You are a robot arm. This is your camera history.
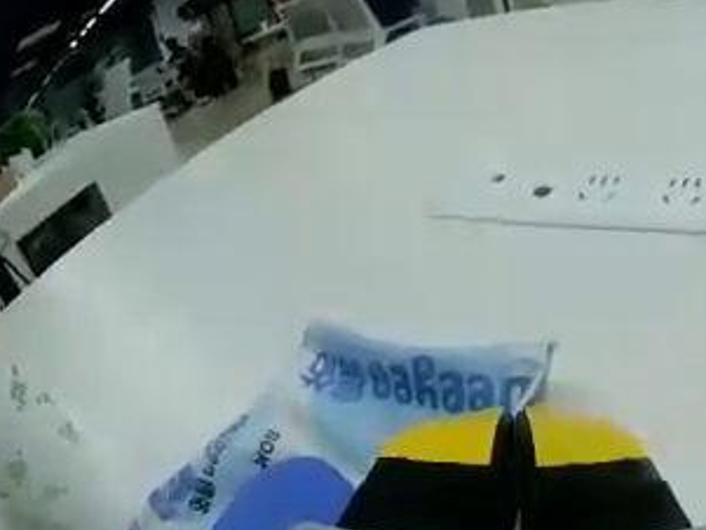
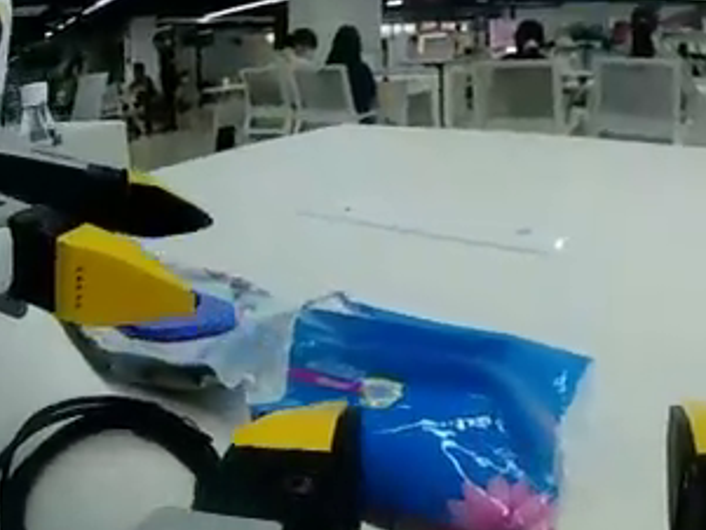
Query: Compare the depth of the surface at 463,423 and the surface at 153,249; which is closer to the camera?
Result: surface at 463,423
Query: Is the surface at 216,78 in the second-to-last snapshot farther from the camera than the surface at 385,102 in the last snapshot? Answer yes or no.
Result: Yes
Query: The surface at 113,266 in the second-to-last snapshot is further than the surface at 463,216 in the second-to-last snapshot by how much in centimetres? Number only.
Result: 16.1
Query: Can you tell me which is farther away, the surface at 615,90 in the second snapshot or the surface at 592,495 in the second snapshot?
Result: surface at 615,90 in the second snapshot
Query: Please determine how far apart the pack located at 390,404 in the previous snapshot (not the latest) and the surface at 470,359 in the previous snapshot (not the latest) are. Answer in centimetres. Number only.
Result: 2.9
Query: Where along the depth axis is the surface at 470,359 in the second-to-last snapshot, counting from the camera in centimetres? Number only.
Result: 13.6
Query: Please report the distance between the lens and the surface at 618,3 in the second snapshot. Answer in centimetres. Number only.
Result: 410.9
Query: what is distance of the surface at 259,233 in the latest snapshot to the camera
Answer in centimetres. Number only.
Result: 50.7
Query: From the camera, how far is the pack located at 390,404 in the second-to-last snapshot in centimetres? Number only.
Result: 14.8
